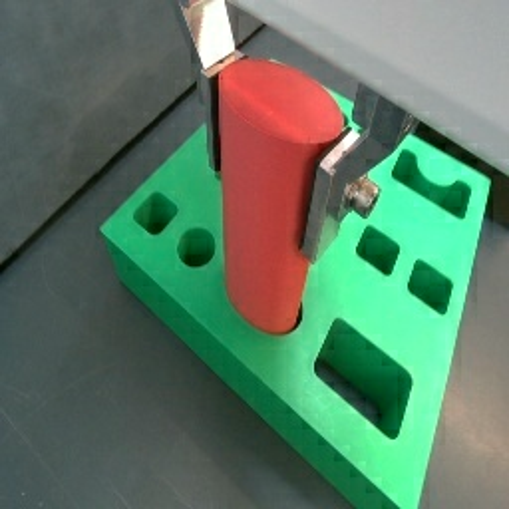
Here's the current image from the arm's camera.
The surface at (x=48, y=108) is 47 millimeters above the work surface.
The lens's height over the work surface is 225 millimeters.
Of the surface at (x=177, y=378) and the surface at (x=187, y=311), the surface at (x=177, y=378) is lower.
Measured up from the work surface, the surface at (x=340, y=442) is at 48 millimeters.
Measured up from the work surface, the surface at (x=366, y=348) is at 41 millimeters.
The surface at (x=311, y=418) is 49 millimeters above the work surface.
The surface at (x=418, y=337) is 48 millimeters above the work surface.
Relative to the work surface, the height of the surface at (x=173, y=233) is 50 millimeters.
